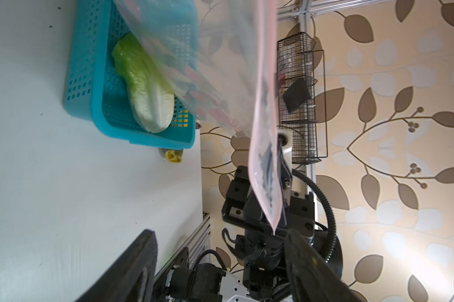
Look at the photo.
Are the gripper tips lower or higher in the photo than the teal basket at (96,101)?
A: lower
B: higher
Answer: A
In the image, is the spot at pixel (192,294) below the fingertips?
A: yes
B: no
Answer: A
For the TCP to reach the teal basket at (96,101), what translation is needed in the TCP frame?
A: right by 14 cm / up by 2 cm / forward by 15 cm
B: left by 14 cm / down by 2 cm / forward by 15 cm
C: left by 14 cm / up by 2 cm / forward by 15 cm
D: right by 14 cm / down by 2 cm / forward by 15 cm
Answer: C
